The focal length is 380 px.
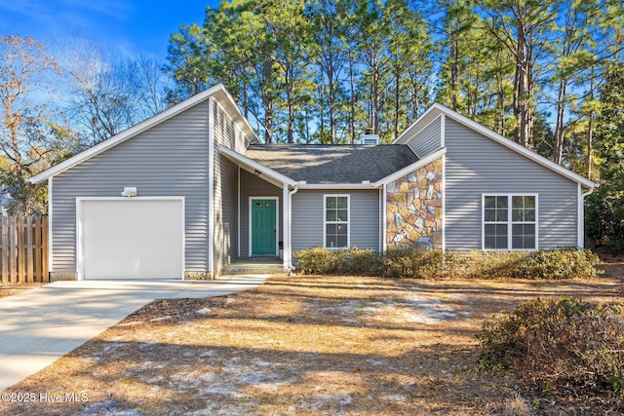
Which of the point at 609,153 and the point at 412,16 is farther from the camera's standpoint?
the point at 412,16

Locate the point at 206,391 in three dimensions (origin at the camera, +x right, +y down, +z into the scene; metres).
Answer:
(-1.05, 1.81, 3.72)

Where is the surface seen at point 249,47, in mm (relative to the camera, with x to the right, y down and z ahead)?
(-4059, -10384, 24281)

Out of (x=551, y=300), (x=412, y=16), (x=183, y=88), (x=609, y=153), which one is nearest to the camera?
(x=551, y=300)

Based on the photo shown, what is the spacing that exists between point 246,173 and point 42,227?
612cm

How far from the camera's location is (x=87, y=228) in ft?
32.7

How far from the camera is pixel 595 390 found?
344 cm

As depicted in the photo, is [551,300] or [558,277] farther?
[558,277]

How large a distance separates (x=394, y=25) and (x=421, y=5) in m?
2.21

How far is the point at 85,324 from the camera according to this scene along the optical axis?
6133 mm

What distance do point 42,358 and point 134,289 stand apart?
4224mm

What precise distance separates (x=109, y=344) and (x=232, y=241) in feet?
24.5

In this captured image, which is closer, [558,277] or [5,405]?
[5,405]

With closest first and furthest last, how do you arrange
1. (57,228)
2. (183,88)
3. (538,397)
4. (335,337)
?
(538,397), (335,337), (57,228), (183,88)

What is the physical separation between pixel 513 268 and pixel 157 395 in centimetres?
1029

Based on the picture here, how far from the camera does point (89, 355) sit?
4770 mm

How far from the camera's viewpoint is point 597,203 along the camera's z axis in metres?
15.0

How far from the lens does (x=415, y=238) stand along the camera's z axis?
37.2ft

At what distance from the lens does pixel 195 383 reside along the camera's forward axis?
12.8 ft

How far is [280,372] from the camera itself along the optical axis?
4199 mm

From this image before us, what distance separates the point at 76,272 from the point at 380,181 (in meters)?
8.69

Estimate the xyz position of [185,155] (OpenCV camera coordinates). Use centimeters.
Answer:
(-338, -141, 1006)

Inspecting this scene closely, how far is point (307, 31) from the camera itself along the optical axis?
79.7 ft
